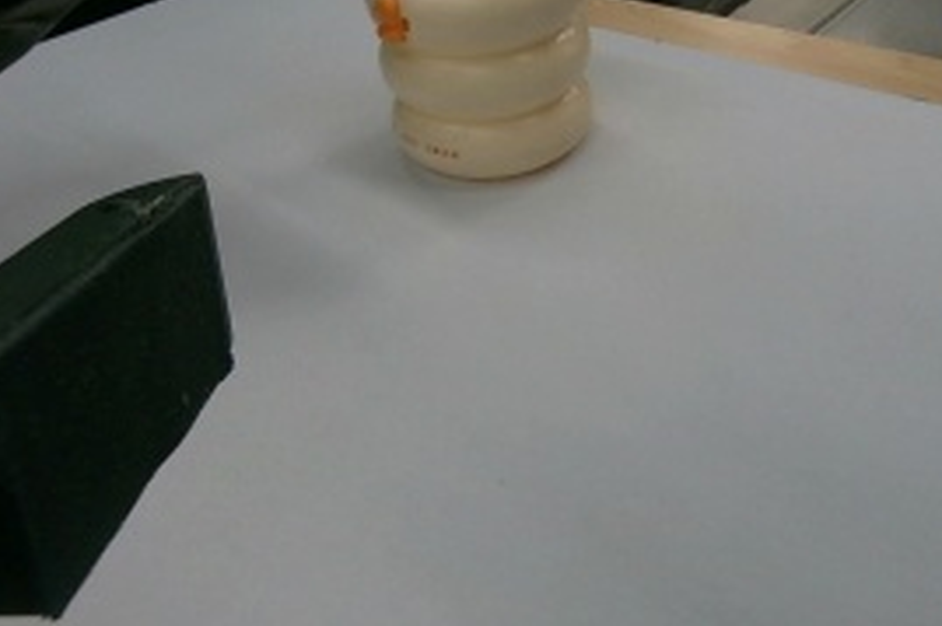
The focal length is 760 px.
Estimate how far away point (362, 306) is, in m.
0.306
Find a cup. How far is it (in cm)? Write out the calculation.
Pixel: (485, 54)
Endpoints: (381, 55), (588, 49)
Size in pixels = √((588 − 381)² + (55 − 49)²) = 207 px
Actual size ≈ 9.5 cm
Depth = focal length × actual size ÷ size in pixels = 760 × 9.5 ÷ 207 = 34.9 cm
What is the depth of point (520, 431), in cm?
25.1
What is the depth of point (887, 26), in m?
2.163
